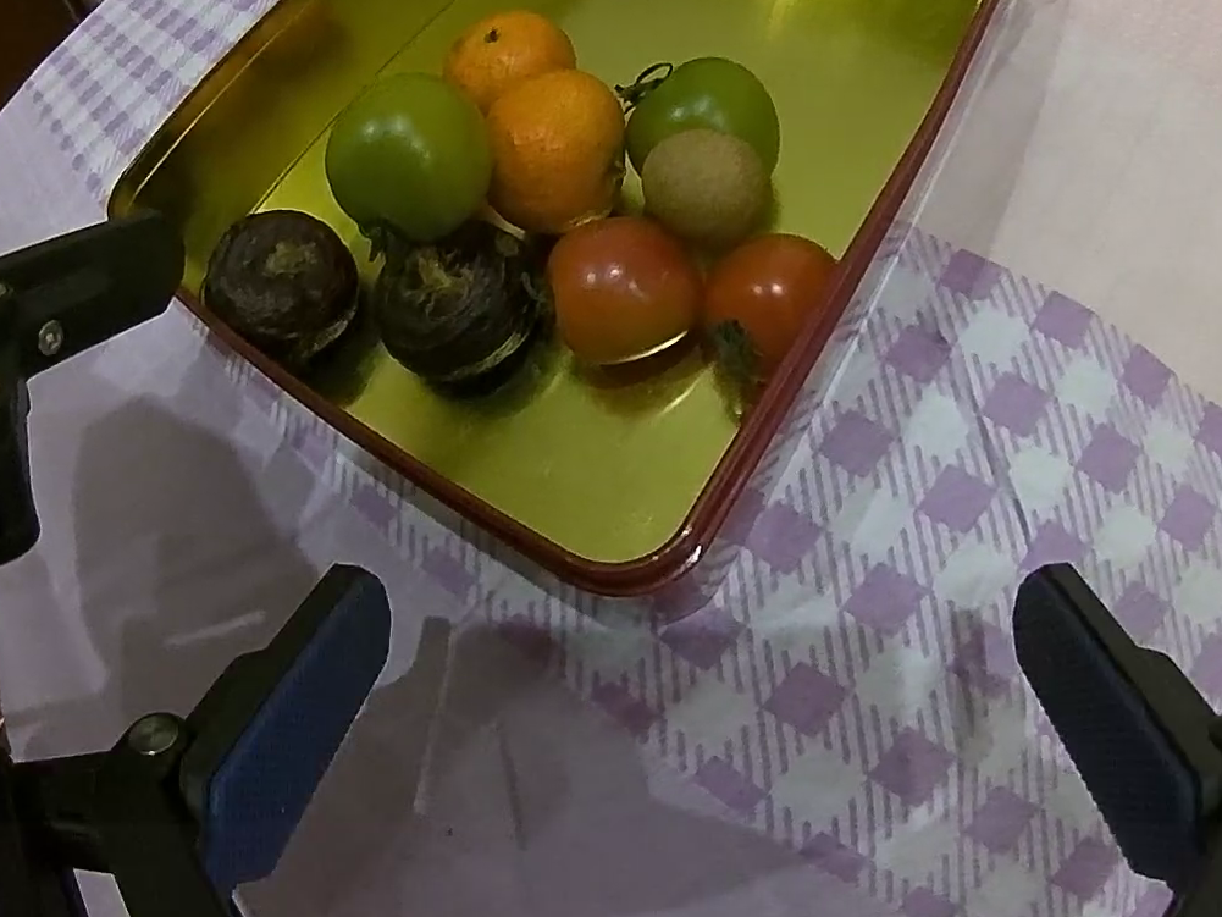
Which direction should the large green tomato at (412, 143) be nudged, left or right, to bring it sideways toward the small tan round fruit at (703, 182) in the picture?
Right.
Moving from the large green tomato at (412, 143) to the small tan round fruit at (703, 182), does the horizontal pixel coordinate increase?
Yes.
